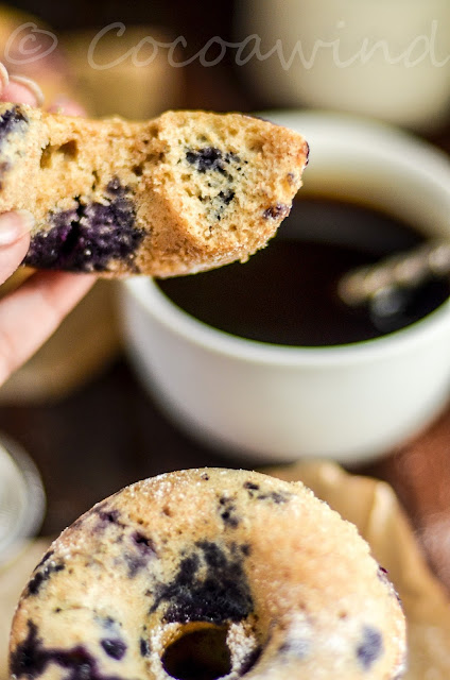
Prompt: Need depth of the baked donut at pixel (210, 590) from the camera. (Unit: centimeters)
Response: Around 25.4 centimeters.

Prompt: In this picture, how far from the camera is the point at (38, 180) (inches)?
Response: 11.0 inches, roughly.

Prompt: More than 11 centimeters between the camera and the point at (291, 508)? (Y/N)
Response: Y

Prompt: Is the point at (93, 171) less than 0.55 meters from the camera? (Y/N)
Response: Y

